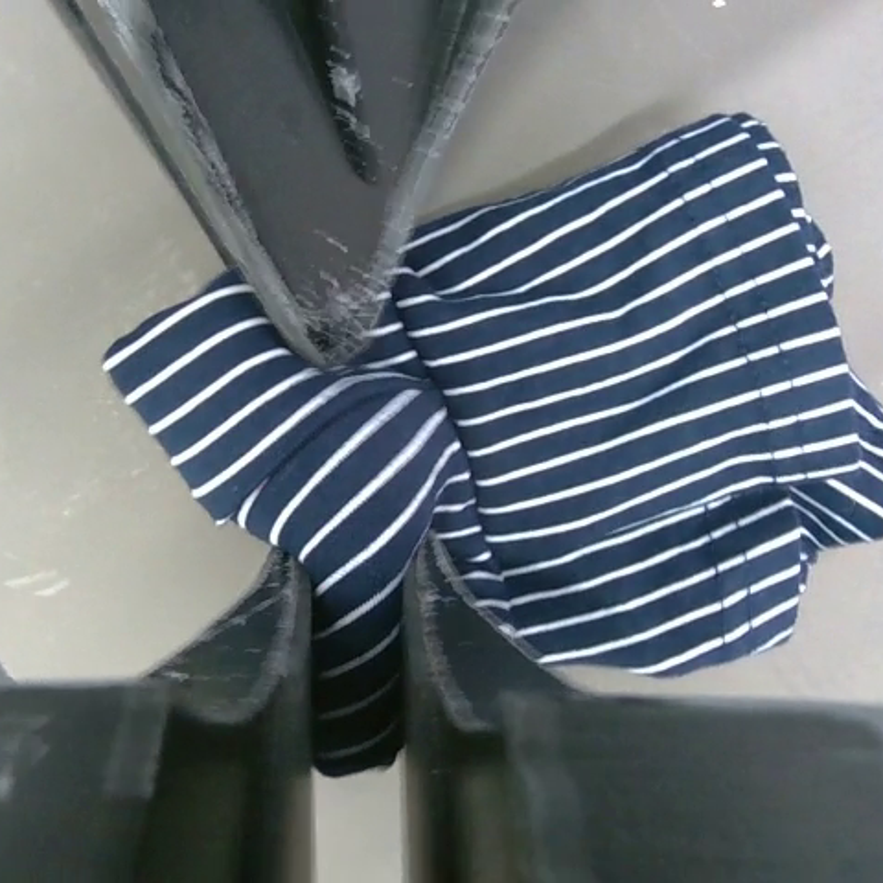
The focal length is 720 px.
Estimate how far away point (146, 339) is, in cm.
12.5
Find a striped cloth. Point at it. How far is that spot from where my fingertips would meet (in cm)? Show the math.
Where the fingertips would meet: pixel (366, 545), depth ≈ 14.9 cm
Striped cloth: pixel (602, 390), depth ≈ 14.1 cm
Forward = object depth - fingertip depth = 14.1 - 14.9 = -0.8 cm
Right of the fingertips ≈ 4.6 cm
Down from the fingertips ≈ -3.1 cm
Straight-line distance = √(forward² + right² + down²) = √((-0.8)² + 4.6² + (-3.1)²) = 5.6 cm
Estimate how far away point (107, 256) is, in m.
0.150
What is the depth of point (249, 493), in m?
0.125
